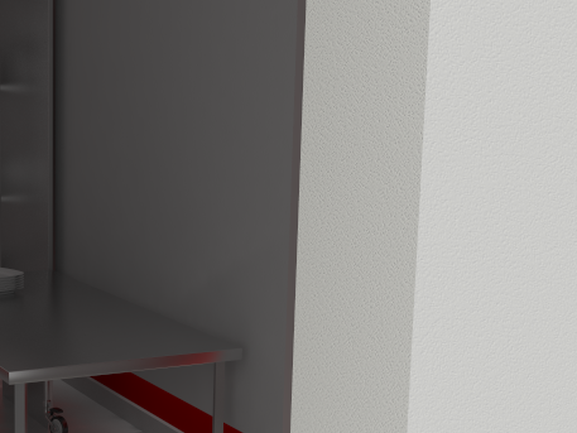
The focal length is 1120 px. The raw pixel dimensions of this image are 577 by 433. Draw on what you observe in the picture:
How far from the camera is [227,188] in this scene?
3.42 m

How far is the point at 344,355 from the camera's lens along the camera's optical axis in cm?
172

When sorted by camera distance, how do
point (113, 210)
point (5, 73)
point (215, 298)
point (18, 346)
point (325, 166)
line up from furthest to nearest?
1. point (5, 73)
2. point (113, 210)
3. point (215, 298)
4. point (18, 346)
5. point (325, 166)

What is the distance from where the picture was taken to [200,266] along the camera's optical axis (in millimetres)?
3583

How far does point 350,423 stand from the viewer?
1.71 meters

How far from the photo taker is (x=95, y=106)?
14.0 feet

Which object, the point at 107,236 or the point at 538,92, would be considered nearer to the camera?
the point at 538,92

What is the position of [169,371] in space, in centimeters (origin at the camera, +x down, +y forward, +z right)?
(53, 379, -41)

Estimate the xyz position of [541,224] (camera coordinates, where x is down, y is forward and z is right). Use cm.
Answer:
(1, 169, 37)

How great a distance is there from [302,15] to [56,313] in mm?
1325

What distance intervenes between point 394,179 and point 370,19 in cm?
24

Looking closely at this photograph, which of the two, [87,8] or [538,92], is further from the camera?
[87,8]

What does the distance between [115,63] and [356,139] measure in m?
2.55

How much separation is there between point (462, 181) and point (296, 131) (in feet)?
5.05

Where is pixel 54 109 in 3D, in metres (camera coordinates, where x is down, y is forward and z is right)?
(-0.48, 5.02, -1.05)

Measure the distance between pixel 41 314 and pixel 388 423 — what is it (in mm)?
2228

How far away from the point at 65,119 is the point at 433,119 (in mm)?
3171

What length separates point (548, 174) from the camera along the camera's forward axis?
1.69m

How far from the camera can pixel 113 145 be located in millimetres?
4125

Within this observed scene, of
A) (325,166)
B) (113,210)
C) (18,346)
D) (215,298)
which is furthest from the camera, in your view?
(113,210)

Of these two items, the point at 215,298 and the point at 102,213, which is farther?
the point at 102,213

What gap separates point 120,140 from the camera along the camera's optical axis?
4.07 m

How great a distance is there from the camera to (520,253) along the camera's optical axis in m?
1.67
